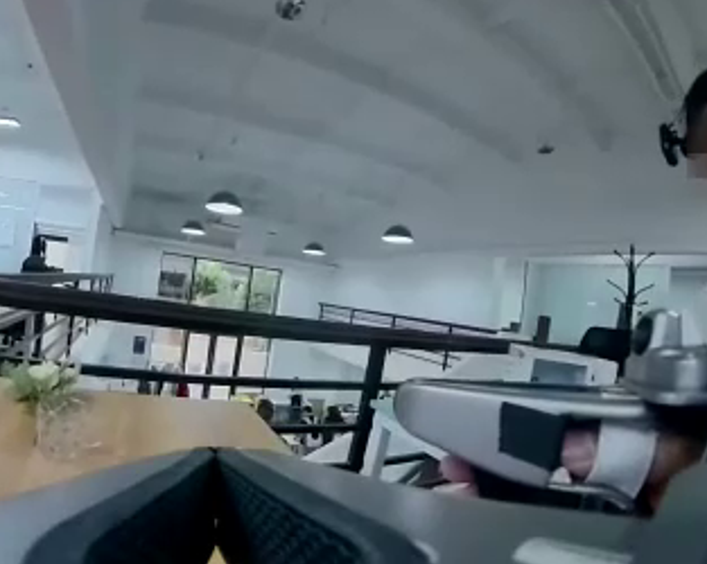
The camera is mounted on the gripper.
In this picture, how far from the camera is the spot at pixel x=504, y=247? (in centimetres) Roughly 698.4cm
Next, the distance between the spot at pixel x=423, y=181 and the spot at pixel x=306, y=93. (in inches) Roughly 133.0in
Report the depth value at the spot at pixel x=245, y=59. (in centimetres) Roughly 348.9cm
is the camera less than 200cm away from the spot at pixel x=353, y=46 No
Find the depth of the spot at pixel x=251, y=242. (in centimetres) Roughly 685.1cm
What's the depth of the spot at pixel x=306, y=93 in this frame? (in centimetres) Roughly 426.7cm
